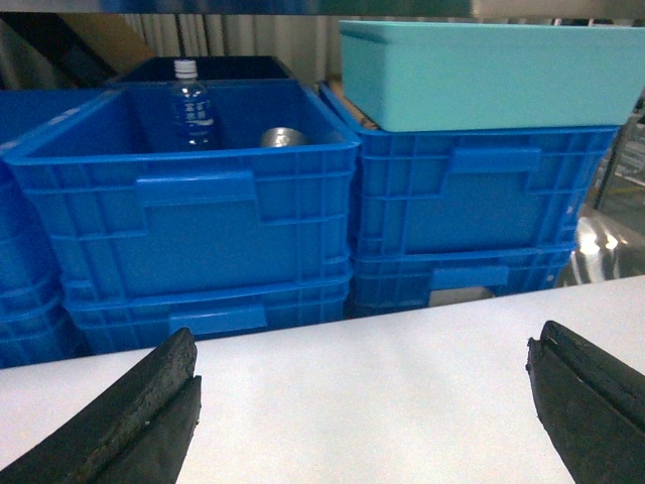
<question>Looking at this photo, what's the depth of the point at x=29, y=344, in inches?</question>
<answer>In camera coordinates, the point at x=29, y=344 has a depth of 17 in.</answer>
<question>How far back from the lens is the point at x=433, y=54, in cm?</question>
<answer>The distance between the lens and the point at x=433, y=54 is 40 cm.</answer>
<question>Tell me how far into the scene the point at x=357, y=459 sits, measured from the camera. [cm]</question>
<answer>The point at x=357, y=459 has a depth from the camera of 34 cm.</answer>
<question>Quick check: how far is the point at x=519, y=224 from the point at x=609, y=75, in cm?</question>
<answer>The real-world distance between the point at x=519, y=224 and the point at x=609, y=75 is approximately 19 cm.</answer>
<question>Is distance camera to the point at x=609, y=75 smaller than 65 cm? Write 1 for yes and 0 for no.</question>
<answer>1</answer>
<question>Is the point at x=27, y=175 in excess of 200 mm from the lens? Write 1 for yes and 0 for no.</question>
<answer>1</answer>
